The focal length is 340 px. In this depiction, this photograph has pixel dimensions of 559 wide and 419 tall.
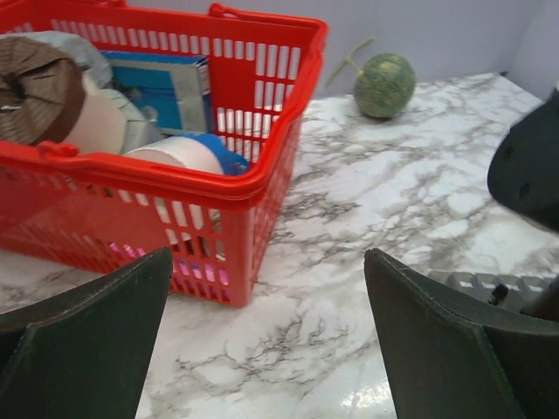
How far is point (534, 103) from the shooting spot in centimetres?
76.7

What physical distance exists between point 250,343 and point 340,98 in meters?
0.581

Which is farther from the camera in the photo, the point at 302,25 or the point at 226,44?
the point at 226,44

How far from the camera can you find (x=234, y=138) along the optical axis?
0.550 metres

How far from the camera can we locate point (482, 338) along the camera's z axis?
0.062 metres

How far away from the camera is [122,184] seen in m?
0.242

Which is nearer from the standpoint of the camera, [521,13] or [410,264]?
[410,264]

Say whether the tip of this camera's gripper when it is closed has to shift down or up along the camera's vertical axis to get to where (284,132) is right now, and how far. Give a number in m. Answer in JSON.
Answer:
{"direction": "up", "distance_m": 0.081}

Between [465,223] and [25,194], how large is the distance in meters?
0.558

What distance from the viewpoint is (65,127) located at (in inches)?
11.81

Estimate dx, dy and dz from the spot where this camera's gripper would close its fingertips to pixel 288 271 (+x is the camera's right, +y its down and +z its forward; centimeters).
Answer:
(1.5, 5.8, 30.9)

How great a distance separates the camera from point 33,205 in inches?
12.91

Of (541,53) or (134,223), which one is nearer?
(134,223)

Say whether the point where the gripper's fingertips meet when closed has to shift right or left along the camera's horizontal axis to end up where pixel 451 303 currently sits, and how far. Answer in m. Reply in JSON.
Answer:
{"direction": "right", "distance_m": 0.049}

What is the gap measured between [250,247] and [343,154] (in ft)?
1.237

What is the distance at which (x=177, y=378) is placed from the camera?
36.4 centimetres

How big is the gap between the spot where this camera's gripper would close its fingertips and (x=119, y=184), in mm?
150

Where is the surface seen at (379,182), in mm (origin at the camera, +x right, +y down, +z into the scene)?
(166, -54, 581)

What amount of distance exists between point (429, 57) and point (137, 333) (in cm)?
87.8

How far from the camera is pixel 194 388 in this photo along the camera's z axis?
0.359 metres

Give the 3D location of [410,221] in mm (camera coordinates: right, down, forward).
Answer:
(197, 12, 522)

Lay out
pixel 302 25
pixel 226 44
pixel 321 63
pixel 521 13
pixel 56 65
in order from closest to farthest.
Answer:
pixel 56 65
pixel 321 63
pixel 302 25
pixel 226 44
pixel 521 13

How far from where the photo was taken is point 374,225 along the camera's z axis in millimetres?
515

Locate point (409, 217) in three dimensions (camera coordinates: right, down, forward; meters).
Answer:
(0.196, 0.006, 0.526)

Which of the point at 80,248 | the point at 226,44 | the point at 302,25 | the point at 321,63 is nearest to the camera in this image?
the point at 321,63

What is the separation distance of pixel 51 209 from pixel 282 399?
29.9 centimetres

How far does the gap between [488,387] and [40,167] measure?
294mm
